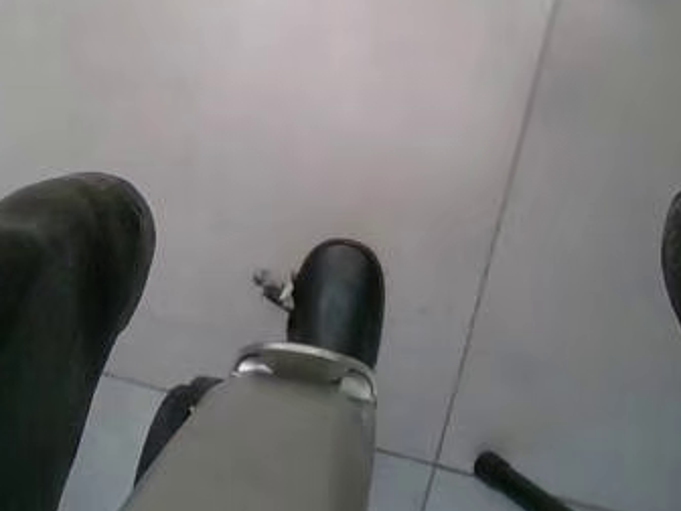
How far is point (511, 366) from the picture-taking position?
65.8 cm

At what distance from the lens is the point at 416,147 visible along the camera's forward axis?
63.0 centimetres

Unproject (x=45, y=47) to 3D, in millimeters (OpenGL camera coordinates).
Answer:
(-233, 163, -629)

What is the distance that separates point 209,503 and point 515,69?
1.920ft

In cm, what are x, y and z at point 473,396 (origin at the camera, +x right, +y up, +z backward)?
(10.4, -10.9, -66.5)

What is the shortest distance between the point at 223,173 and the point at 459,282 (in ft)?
0.664

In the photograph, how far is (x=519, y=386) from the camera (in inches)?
26.00

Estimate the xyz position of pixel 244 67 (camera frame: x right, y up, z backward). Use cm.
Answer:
(-7.5, 14.5, -62.4)

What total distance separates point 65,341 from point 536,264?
592mm

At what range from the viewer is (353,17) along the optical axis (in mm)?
615

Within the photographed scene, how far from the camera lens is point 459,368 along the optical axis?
659 millimetres

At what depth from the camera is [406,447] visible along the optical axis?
678 millimetres

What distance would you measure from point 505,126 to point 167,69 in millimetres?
266

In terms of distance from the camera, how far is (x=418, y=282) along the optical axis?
2.136 feet

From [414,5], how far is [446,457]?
0.356 m

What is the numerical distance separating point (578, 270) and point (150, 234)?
572 millimetres

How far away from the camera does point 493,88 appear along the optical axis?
0.621m

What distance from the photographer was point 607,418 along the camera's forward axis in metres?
0.659
